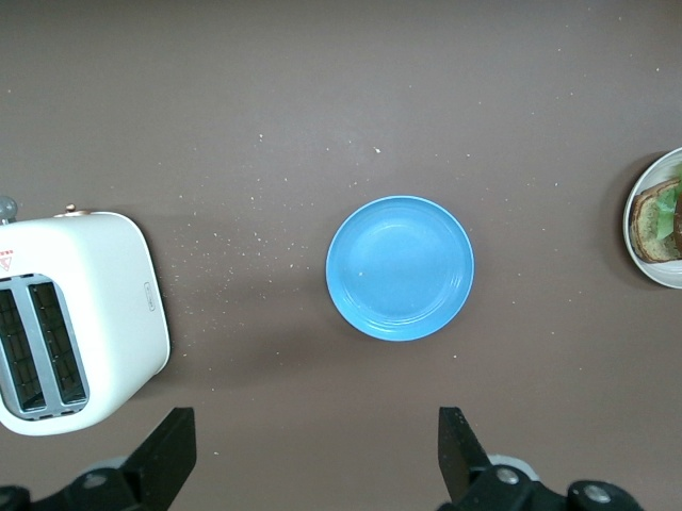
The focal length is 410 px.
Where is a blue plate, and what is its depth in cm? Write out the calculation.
Pixel: (401, 254)
Opposite edges: (326, 268), (473, 268)
Apparent span = 473 − 326 = 147 px
True span ≈ 19.7 cm
Distance from the camera = focal length × true span ÷ apparent span = 410 × 19.7 ÷ 147 = 54.9 cm
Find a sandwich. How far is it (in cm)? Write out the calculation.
Pixel: (656, 208)
Opposite edges: (655, 185), (655, 262)
Apparent span = 262 − 185 = 77 px
True span ≈ 10.4 cm
Distance from the camera = focal length × true span ÷ apparent span = 410 × 10.4 ÷ 77 = 55.4 cm
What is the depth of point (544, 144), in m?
0.556
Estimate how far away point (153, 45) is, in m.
0.518
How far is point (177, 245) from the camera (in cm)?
55.8
